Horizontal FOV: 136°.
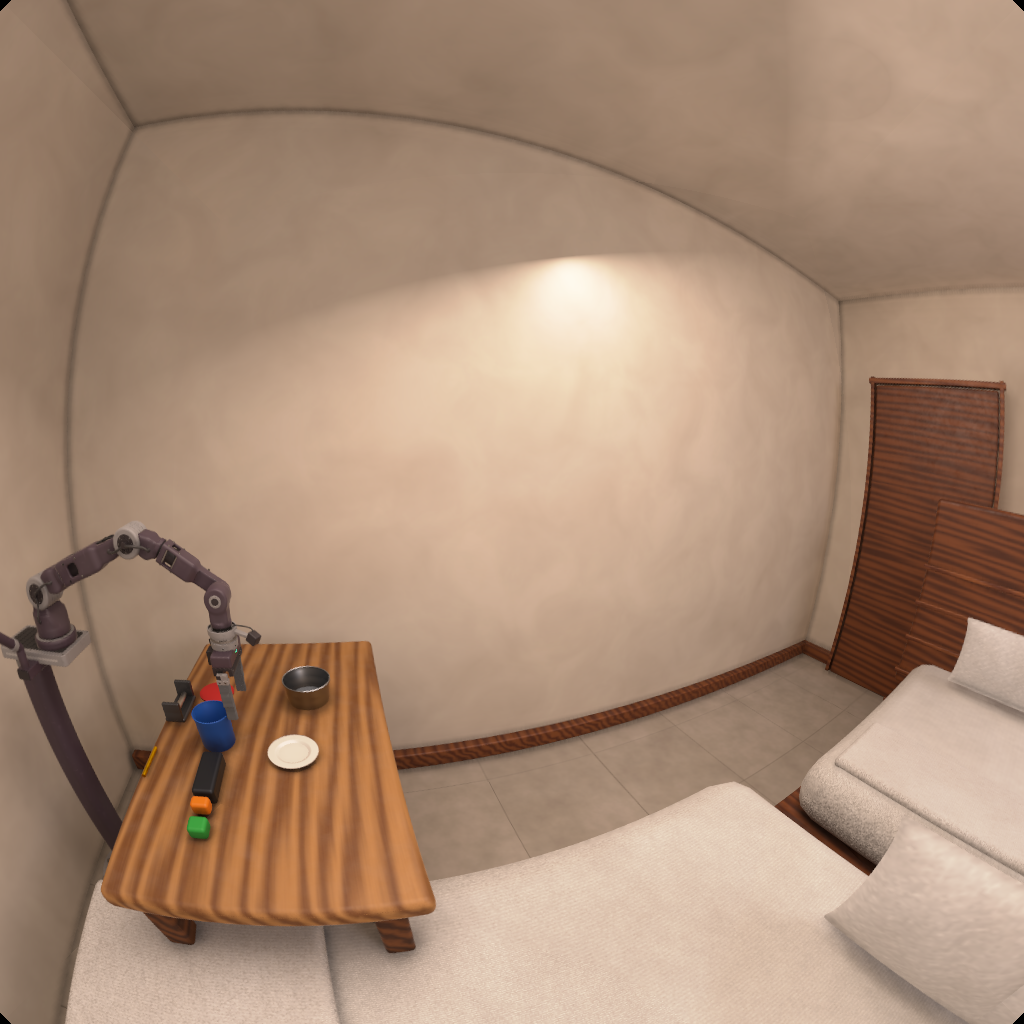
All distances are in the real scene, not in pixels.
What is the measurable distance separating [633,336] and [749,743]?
7.119ft

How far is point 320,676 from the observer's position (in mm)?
1036

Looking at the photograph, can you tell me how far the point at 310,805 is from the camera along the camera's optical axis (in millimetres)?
633

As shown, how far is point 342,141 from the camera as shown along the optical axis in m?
1.166

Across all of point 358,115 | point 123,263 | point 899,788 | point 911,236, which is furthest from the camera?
point 911,236

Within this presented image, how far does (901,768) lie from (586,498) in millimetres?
1685

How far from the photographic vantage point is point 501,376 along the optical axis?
1599 mm

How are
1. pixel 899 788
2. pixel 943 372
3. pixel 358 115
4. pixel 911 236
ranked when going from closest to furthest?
pixel 899 788, pixel 358 115, pixel 911 236, pixel 943 372

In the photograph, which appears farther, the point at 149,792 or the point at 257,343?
the point at 257,343

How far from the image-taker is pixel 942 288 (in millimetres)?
1564

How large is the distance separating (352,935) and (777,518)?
9.426 ft

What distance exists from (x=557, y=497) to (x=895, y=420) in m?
2.458

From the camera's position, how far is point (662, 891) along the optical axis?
25.85 inches

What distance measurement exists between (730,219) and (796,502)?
1842 millimetres

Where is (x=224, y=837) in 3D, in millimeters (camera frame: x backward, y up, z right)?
(-491, -581, -513)

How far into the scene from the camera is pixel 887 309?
6.717ft

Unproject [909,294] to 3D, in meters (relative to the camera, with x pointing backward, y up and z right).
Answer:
(-1.843, 1.541, 2.816)

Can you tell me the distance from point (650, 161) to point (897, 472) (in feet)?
7.969

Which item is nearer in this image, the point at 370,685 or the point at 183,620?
the point at 370,685

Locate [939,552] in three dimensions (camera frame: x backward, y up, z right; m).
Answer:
(-1.593, -0.231, 2.442)

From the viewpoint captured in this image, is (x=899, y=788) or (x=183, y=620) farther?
(x=183, y=620)

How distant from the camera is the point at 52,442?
0.894 meters

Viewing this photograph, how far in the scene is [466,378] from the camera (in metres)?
1.551
